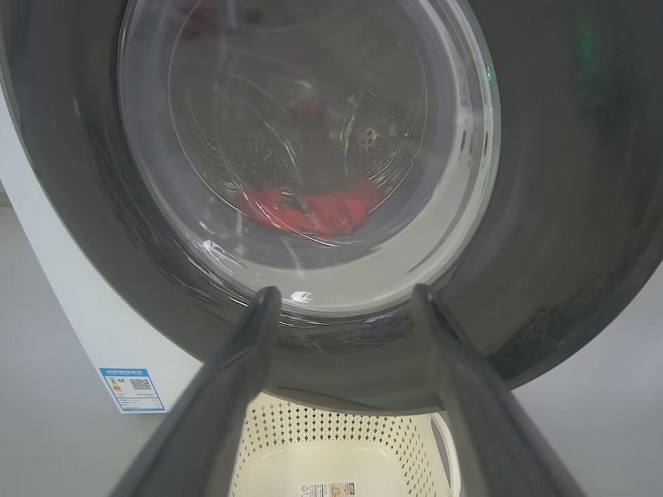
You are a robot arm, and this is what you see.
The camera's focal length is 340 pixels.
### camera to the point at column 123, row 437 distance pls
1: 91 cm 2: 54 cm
2

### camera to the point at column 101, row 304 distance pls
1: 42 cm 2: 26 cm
1

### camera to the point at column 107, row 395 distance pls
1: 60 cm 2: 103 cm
1

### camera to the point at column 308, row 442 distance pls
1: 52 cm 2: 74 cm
1

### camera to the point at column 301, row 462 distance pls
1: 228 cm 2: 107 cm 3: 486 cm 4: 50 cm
4

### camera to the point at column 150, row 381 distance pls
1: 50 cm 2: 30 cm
1

